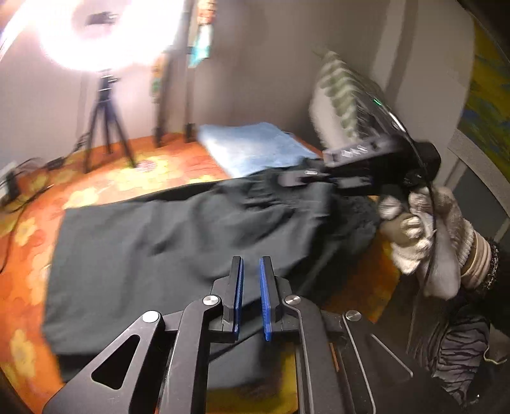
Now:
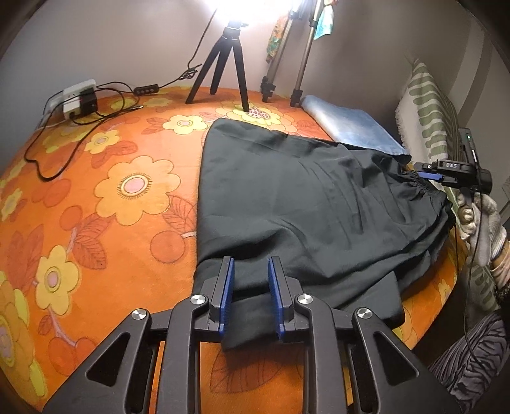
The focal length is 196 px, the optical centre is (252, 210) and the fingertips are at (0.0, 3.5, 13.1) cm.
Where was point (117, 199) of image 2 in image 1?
[40, 289]
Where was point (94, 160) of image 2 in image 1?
[22, 253]
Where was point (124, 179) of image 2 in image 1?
[42, 269]
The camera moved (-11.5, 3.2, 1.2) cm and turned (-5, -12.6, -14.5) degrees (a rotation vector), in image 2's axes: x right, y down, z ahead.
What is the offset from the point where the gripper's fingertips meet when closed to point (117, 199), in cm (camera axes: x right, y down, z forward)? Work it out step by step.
Same point in image 1: (40, 289)
Lens distortion: too large to triangulate
Depth: about 16.9 cm
Right of the camera: about -14.1 cm
Down from the camera: about -1.1 cm
Offset = (right, down, depth) - fingertips = (-14.1, -1.1, 16.9) - (0.0, 3.5, 13.1) = (-14.1, -4.6, 3.8) cm
Is that point where the fingertips would close? no
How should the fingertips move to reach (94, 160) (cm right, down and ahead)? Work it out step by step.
Same point in image 1: (22, 253)
Lens distortion: too large to triangulate
Depth: about 19.7 cm
Right of the camera: about -21.6 cm
Down from the camera: about -6.8 cm
Offset = (right, down, depth) - fingertips = (-21.6, -6.8, 19.7) - (0.0, 3.5, 13.1) = (-21.6, -10.3, 6.6) cm
Is that point where the fingertips would close? no
